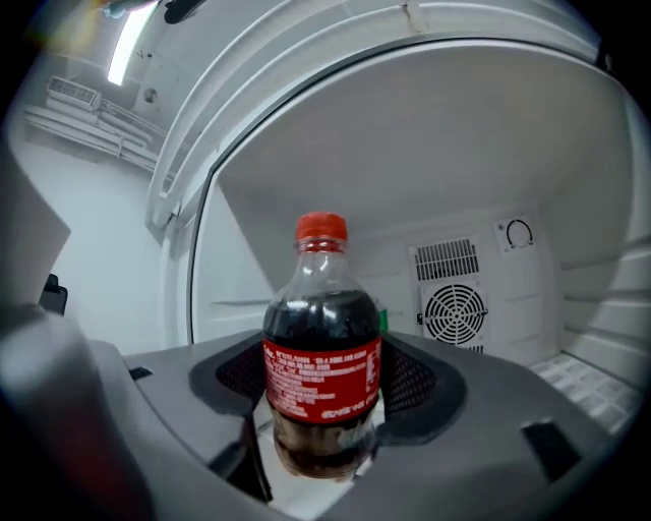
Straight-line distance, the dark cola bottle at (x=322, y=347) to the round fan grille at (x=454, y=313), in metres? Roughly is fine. 0.20 m.
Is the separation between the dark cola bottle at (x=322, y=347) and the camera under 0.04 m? No.
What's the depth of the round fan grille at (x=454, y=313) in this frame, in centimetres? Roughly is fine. 16 cm.
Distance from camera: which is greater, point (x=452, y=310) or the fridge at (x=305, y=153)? Point (x=452, y=310).
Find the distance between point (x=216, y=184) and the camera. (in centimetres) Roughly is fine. 11 cm.
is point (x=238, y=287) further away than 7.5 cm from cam Yes.
